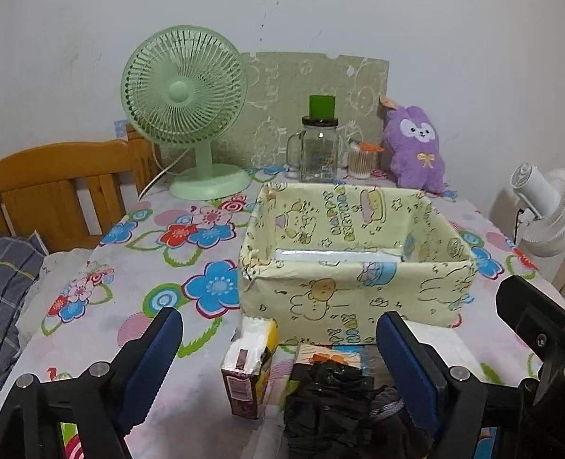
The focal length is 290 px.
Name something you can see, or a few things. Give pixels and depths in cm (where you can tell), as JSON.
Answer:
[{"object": "yellow cartoon-print box", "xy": [357, 258]}, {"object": "small tissue pack", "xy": [251, 368], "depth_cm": 15.5}, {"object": "crumpled black cloth", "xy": [328, 412], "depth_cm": 14.0}]

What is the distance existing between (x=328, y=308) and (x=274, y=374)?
0.248ft

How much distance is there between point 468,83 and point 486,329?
0.668 meters

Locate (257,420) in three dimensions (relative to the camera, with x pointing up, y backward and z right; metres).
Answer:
(-0.147, -0.186, -0.018)

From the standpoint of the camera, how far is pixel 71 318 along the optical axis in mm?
260

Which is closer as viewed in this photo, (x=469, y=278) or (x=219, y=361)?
(x=469, y=278)

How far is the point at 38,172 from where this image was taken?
621 millimetres

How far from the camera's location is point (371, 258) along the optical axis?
1.152 feet

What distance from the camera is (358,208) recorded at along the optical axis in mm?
334

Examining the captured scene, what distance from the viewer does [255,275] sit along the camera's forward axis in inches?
7.75

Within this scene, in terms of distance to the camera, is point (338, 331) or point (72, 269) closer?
point (338, 331)

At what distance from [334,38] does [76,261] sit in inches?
29.44

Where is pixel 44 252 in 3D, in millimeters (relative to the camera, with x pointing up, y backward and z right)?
(-72, -693, -763)

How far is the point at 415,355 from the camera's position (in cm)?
8.0

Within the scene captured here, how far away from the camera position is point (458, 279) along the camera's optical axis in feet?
0.654

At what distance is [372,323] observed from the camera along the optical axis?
22.7cm

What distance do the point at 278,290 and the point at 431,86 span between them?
0.684 m
